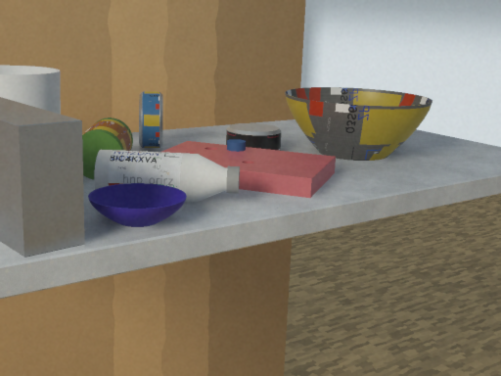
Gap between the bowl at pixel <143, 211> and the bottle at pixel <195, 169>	0.005 metres
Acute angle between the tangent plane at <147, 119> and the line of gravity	9 degrees
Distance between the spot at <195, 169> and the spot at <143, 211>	0.112 metres
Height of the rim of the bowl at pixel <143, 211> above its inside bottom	0.024 metres
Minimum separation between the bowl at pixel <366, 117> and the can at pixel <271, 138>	0.027 metres
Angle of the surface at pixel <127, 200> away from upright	50 degrees
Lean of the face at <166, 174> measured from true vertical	19 degrees
